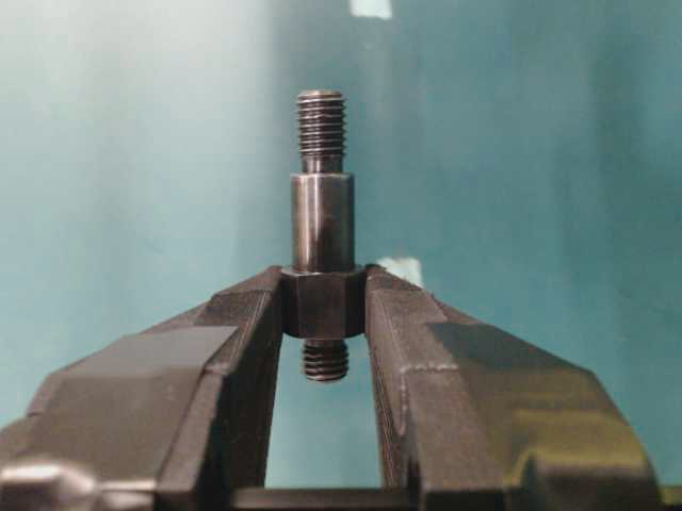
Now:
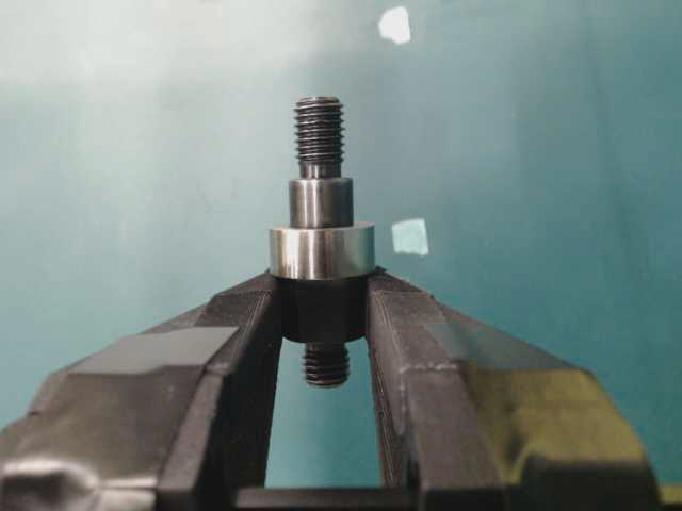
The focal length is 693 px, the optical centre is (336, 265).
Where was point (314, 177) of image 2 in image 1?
moved
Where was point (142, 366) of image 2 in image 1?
on the gripper
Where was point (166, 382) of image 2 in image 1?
on the gripper
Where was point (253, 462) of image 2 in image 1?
on the gripper
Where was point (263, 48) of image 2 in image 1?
out of view
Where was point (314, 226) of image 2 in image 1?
moved
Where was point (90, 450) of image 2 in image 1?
on the gripper
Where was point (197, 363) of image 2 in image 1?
on the gripper
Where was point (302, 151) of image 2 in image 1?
moved
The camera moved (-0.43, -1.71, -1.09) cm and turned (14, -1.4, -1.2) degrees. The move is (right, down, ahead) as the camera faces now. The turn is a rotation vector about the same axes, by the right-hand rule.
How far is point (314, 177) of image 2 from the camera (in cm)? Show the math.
Match in image 1: it moved, so can't triangulate
Estimated depth ≈ 14.6 cm
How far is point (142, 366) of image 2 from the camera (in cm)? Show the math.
Match in image 1: it moves with the camera, so can't triangulate
Estimated depth ≈ 9.2 cm
